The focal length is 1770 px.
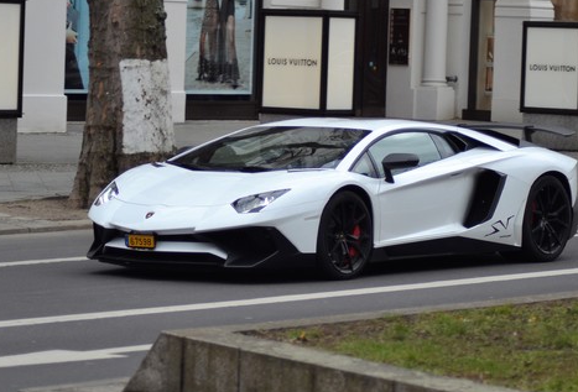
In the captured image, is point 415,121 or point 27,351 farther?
point 415,121

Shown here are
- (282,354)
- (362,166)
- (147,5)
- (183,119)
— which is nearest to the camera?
(282,354)

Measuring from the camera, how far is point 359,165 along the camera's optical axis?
13.5 metres

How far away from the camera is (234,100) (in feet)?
109

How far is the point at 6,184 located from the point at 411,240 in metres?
7.68

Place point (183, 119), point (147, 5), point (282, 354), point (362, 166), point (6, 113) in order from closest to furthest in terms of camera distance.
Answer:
point (282, 354), point (362, 166), point (147, 5), point (6, 113), point (183, 119)

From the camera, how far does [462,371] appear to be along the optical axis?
770 cm

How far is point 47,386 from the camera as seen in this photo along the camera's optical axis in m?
8.79

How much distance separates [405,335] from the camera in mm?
8725

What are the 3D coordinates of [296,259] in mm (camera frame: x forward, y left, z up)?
(12806, -54, -457)

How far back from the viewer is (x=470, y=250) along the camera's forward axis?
46.7 ft

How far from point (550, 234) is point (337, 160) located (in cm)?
239

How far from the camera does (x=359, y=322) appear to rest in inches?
355

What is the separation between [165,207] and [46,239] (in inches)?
139

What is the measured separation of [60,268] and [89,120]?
4597 millimetres

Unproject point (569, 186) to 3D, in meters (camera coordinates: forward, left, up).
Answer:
(15.04, -2.39, 0.08)

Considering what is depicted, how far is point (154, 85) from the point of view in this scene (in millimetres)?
18148

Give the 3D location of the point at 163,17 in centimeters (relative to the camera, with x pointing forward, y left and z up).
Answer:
(1836, 130, 185)

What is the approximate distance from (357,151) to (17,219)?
4674 mm

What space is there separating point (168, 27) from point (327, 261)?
60.0ft

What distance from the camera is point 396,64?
3723 centimetres

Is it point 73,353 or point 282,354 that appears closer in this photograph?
point 282,354

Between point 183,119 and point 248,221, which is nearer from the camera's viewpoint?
point 248,221
